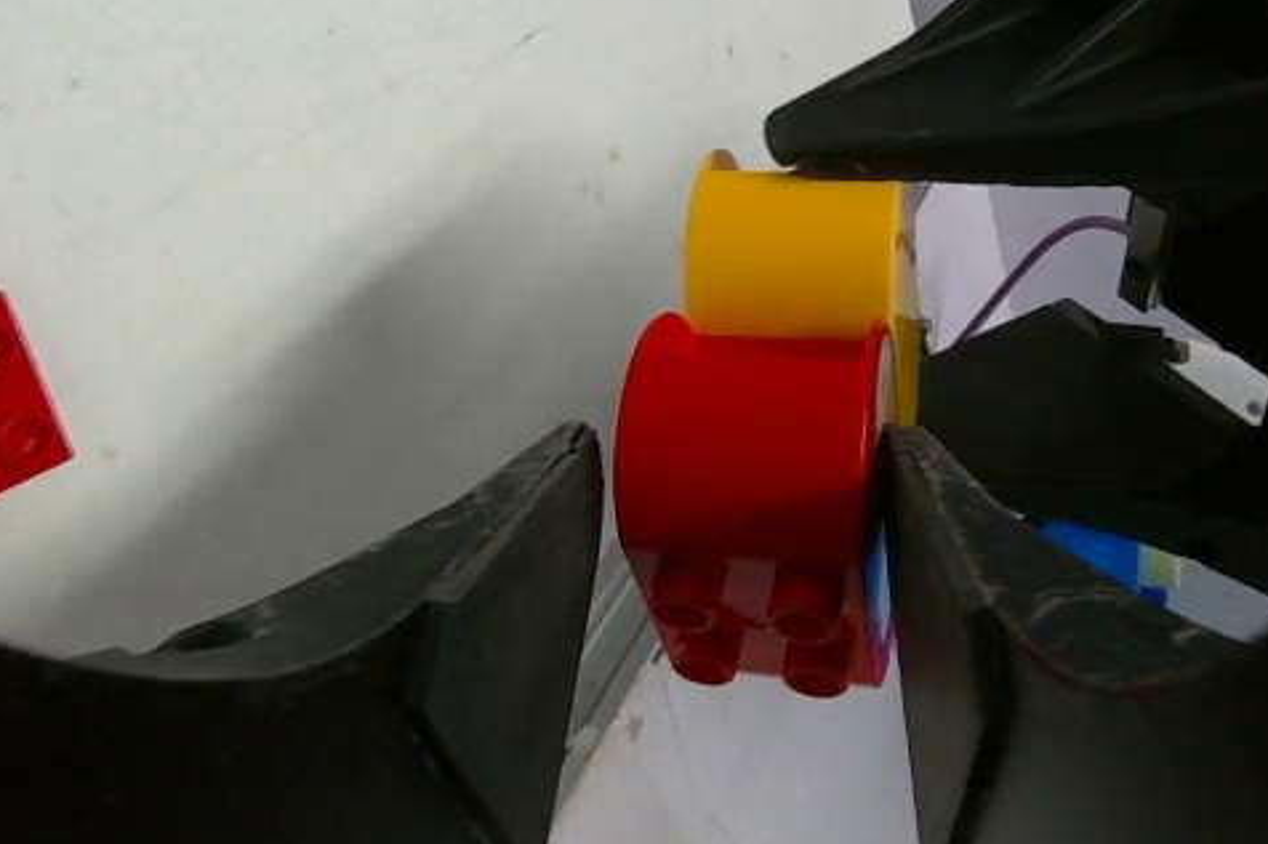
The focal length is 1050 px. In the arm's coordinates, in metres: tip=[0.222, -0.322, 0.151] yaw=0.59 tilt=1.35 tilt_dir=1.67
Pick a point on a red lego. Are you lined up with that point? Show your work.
Red lego: at (6, 437)
Going straight down, the gripper lands at: (738, 447)
Gap right in the image ≈ -0.034 m
Gap up in the image ≈ 0.001 m
Image right, in the arm's axes = (cos(yaw), sin(yaw)) = (cos(0.59), sin(0.59)) = (0.831, 0.556)
Image up, in the arm's axes = (-sin(yaw), cos(yaw)) = (-0.556, 0.831)
Move = gap right * image right + gap up * image up = -0.034 * (0.831, 0.556) + 0.001 * (-0.556, 0.831) = (-0.029, -0.018) m
Goal = tip + move = (0.222, -0.322) + (-0.029, -0.018) = (0.193, -0.340) m
Length of the move = sqrt((-0.029)^2 + (-0.018)^2) = 0.034 m
Lined up (within 0.02 m)? 0.034 >= 0.02, so no
